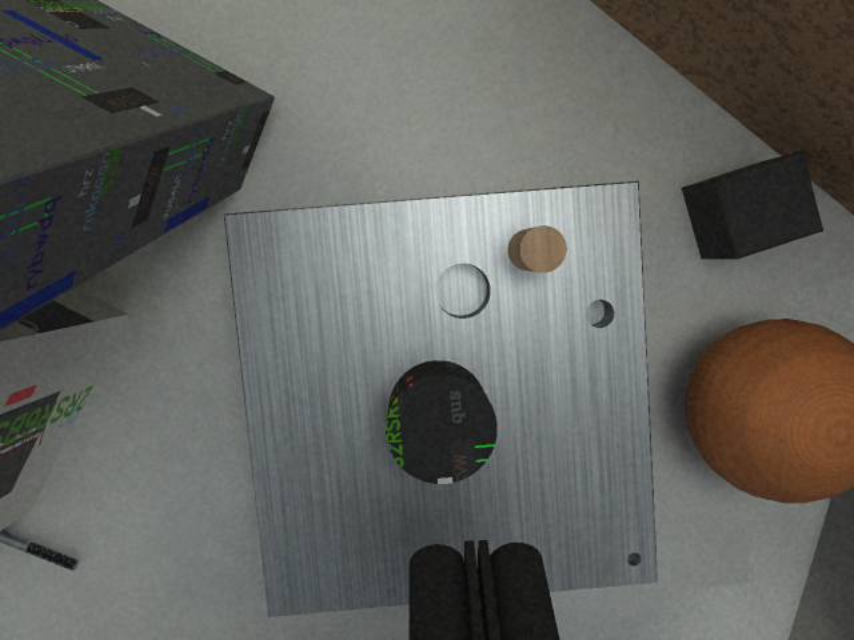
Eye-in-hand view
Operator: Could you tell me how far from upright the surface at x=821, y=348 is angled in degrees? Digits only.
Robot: 40
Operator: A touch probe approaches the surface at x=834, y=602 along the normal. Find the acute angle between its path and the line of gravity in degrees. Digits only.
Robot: 90
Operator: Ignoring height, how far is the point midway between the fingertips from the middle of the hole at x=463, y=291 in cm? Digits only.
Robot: 5.4
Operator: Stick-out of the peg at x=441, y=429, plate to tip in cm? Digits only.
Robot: 2.4
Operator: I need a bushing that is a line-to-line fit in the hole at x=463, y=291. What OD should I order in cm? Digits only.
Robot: 1.7
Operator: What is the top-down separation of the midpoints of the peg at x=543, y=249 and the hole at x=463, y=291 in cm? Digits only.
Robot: 2.3
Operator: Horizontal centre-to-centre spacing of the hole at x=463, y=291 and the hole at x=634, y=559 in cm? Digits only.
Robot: 10.1
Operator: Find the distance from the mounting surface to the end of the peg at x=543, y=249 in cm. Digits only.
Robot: 2.3
